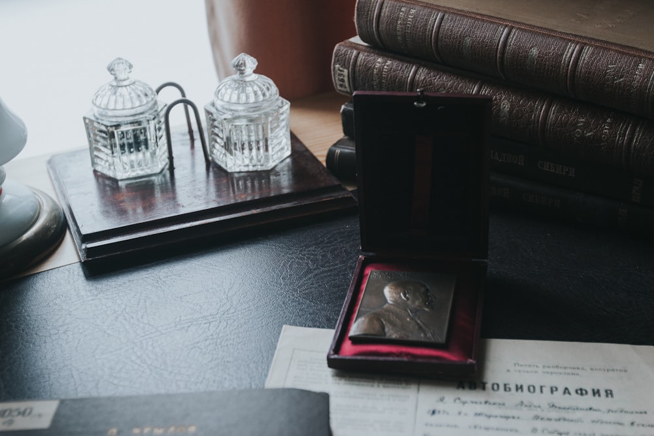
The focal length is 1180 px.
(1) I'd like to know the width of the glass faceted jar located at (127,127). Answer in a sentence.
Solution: Side to side, the width of the glass faceted jar located at (127,127) is about 5.5cm.
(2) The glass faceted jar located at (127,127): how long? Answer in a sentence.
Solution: Taking its longest dimension, the glass faceted jar located at (127,127) measures about 8.7cm.
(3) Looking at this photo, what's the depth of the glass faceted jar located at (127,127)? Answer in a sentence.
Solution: The distance between the lens and the glass faceted jar located at (127,127) is 84.9cm.
